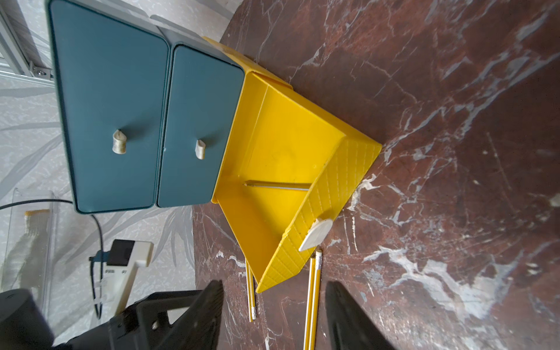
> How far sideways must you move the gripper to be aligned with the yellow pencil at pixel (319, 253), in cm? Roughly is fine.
right: 5 centimetres
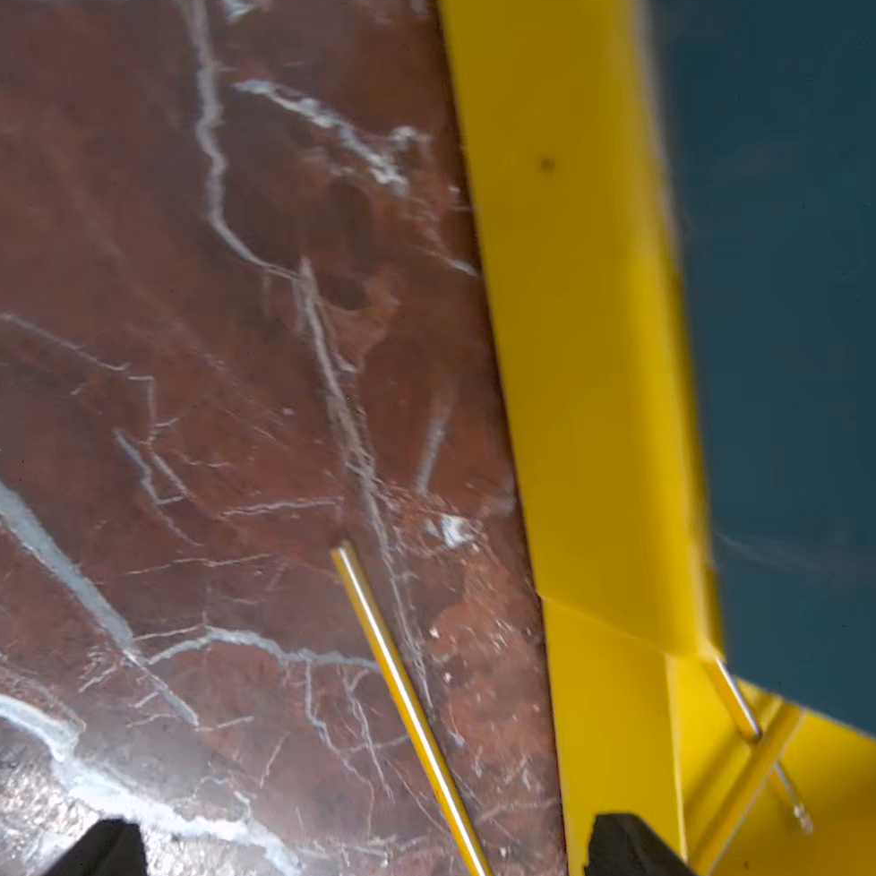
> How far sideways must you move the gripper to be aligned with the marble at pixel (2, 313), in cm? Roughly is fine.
left: 10 centimetres
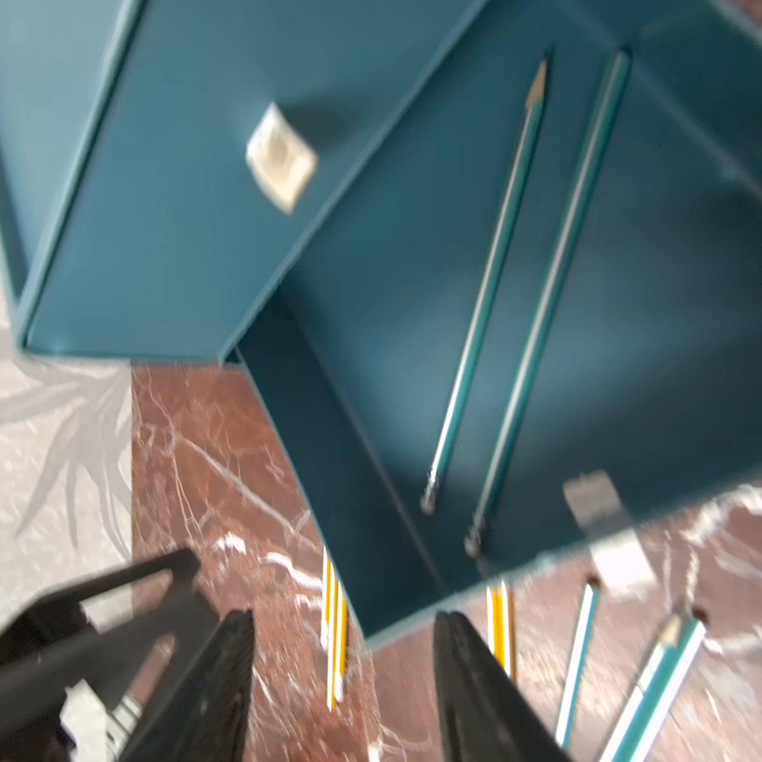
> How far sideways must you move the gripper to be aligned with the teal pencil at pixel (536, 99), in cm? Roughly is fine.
right: 8 centimetres
